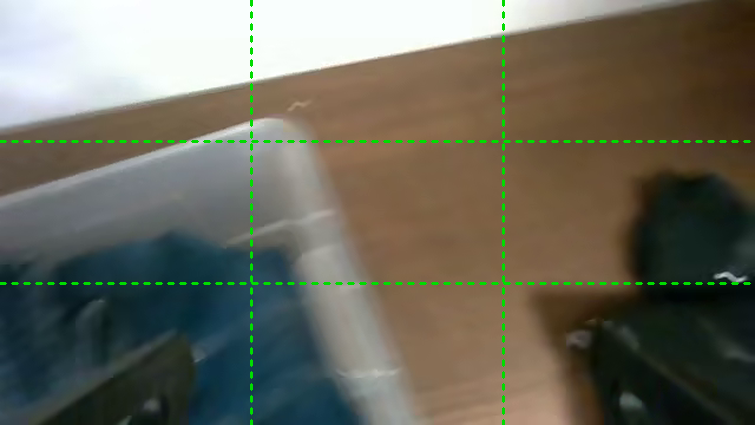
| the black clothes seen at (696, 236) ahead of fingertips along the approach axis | 253 mm. |
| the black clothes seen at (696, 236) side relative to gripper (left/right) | Right. |
